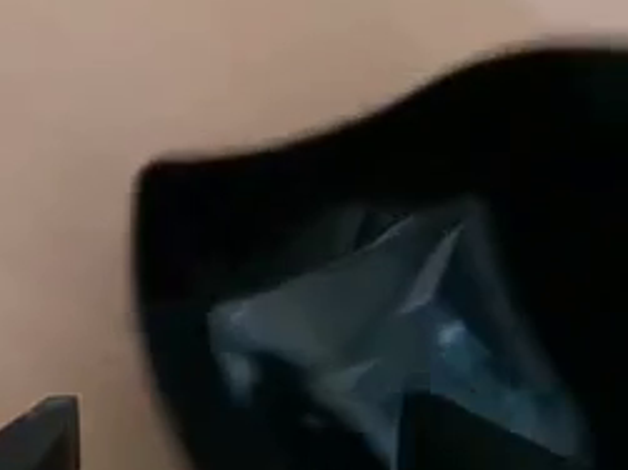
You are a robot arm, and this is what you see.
At what distance from the camera does the glossy black mini plate at (524, 258) appear?
About 12.5 cm.

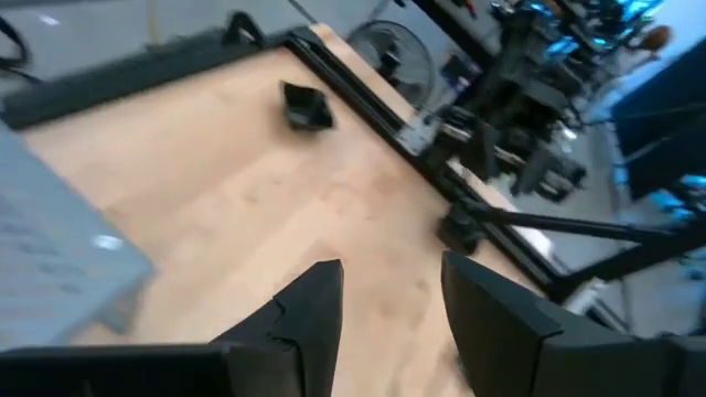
At what distance from the camera does pixel (676, 44) appear?
About 404.4 cm.

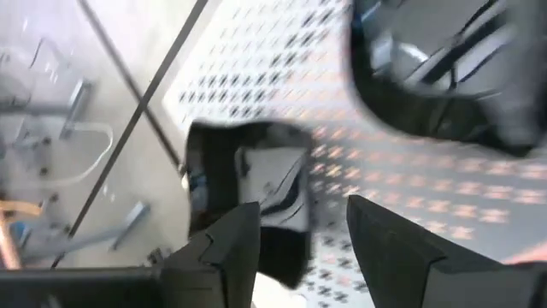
At what distance from the camera does the square plate at (256, 171) appear?
About 19.1 cm.

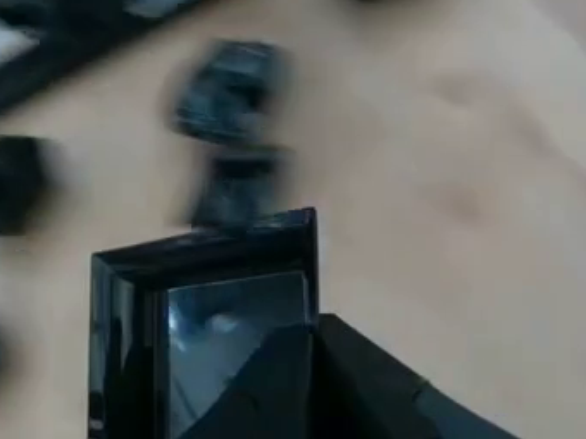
At what distance from the camera does the square black plate at (197, 334) appear?
About 12.4 cm.

